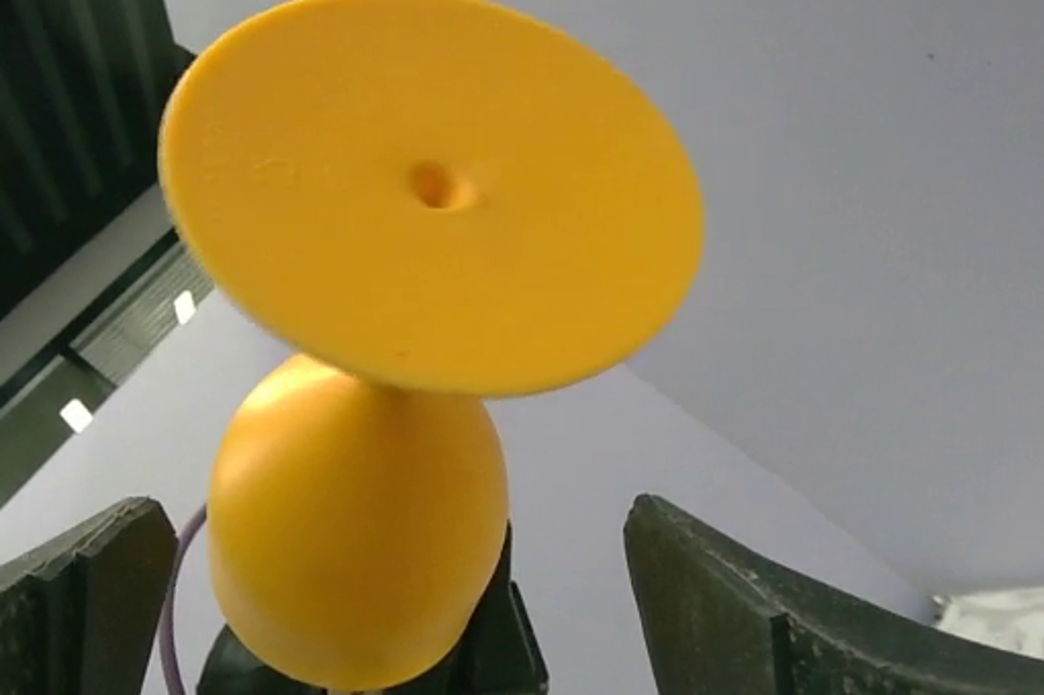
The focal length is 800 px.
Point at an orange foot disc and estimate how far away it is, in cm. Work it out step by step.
Location: (430, 189)
Edges: (171, 105), (690, 278)
Size in pixels = √((690 − 171)² + (278 − 105)²) = 547 px
Actual size ≈ 6.6 cm
Distance = focal length × actual size ÷ size in pixels = 800 × 6.6 ÷ 547 = 9.7 cm
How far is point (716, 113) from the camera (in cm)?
61.1
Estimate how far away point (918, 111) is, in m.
0.514
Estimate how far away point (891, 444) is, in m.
0.816
